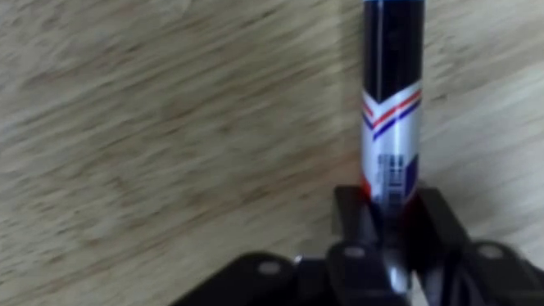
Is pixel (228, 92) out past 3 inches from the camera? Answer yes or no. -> Yes.
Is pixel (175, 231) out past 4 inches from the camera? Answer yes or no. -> Yes.
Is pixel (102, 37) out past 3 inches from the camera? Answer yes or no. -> Yes.
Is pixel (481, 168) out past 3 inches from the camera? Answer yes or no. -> Yes.
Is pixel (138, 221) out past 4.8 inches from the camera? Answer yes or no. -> Yes.
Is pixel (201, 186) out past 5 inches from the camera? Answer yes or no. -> Yes.
